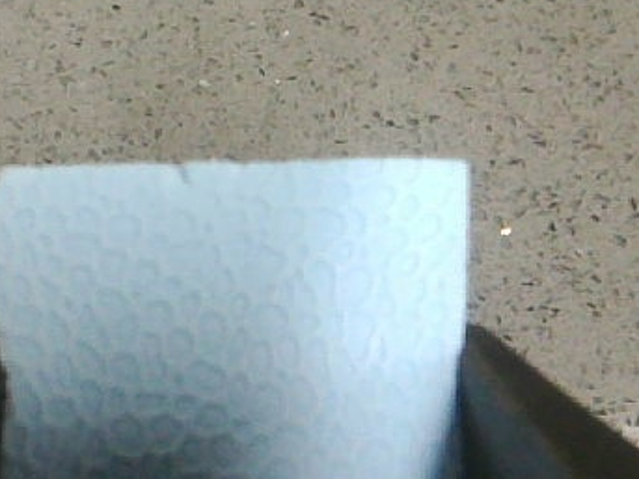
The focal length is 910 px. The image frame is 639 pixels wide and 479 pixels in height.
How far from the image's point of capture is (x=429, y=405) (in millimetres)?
106

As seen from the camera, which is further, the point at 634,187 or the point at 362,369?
the point at 634,187

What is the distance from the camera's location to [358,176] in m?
0.103

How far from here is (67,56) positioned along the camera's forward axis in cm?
25.9

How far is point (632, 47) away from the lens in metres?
0.255

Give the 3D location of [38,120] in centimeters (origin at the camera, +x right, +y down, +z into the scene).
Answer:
(-8.0, -3.4, 25.3)

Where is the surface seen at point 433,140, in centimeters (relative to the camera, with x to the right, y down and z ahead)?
(3.0, -2.7, 24.9)

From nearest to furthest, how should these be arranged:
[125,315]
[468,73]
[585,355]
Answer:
[125,315], [585,355], [468,73]

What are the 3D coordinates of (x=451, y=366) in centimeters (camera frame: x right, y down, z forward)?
(1.5, 1.4, 10.7)

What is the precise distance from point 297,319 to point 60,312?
0.026 metres

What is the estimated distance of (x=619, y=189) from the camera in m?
0.244

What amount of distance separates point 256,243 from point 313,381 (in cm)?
1.6

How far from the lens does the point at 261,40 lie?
0.259 metres

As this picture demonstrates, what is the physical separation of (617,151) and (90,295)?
181 mm

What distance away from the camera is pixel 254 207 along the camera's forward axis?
101mm

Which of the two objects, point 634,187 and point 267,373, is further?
point 634,187

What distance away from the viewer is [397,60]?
25.6 cm

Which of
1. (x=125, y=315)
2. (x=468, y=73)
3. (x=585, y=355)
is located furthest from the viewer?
(x=468, y=73)

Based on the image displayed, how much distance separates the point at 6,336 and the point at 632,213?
183mm

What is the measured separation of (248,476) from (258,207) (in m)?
0.029

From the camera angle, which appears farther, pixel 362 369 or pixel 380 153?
pixel 380 153

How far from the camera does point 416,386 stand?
4.13 inches
